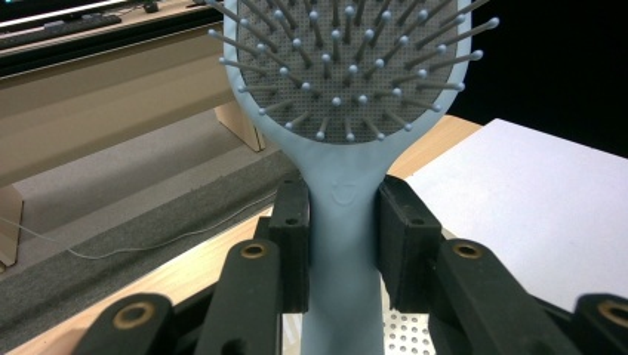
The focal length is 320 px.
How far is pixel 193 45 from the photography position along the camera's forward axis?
54.77 inches

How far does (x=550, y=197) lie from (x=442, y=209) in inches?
4.84

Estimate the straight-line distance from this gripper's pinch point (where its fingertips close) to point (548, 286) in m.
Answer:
0.277

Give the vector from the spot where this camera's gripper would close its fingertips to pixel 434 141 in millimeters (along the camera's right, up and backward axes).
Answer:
(178, 65, -388)

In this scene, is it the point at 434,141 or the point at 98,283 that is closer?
the point at 434,141

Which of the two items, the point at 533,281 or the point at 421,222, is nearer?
the point at 421,222

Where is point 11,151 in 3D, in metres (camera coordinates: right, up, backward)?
(-1.145, 0.100, -1.206)

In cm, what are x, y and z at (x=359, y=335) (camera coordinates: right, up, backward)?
(1.4, -4.9, -9.9)

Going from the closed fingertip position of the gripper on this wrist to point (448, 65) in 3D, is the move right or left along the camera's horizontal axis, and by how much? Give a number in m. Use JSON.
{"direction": "right", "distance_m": 0.025}

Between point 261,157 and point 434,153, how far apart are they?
4.740ft

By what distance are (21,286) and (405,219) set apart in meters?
1.735

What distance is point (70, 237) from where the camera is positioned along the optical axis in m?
1.466

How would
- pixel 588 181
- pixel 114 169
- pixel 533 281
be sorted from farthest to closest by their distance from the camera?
pixel 114 169 → pixel 588 181 → pixel 533 281

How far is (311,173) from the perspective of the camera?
0.303 feet

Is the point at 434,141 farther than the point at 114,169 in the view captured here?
No

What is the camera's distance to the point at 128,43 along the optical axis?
0.840 metres

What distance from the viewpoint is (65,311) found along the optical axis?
3.801 ft

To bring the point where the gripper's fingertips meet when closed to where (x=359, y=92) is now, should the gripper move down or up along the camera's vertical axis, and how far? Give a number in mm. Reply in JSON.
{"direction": "up", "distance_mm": 30}

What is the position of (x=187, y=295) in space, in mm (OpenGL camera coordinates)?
(-137, -127, -346)

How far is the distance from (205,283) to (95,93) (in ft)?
4.150

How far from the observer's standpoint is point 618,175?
15.04 inches

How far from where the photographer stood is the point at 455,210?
369 mm

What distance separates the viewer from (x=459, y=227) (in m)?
0.350

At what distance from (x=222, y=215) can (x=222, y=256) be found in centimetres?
114.4

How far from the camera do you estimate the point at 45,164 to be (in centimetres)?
129.3

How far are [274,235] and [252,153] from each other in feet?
6.065

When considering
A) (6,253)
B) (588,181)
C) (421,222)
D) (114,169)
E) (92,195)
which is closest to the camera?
(421,222)
